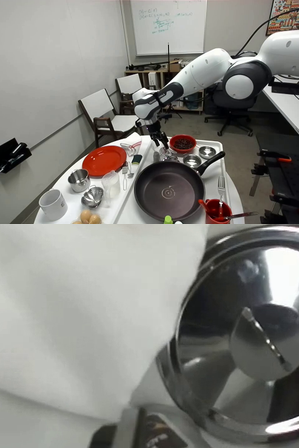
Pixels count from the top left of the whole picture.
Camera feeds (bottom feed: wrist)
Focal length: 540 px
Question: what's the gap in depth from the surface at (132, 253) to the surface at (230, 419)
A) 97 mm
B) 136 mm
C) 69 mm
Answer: C

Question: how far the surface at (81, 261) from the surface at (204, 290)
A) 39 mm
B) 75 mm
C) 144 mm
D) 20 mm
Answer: B

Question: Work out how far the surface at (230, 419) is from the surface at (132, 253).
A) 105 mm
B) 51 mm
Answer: A

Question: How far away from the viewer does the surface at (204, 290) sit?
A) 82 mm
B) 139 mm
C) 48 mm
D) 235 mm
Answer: D

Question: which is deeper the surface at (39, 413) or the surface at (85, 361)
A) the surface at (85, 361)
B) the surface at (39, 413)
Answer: B

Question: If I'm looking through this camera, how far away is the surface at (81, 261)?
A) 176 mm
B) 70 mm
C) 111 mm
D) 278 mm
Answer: A

